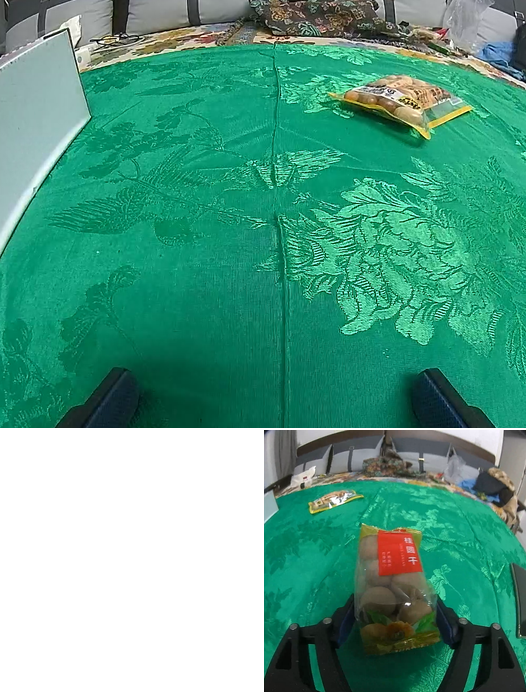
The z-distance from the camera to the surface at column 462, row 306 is 120 millimeters.
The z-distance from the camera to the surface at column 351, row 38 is 789 millimeters.
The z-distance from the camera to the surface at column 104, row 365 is 106 millimeters.
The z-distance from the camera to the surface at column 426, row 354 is 106 millimeters.
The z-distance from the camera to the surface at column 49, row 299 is 130 millimeters.
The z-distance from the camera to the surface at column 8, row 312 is 124 millimeters.
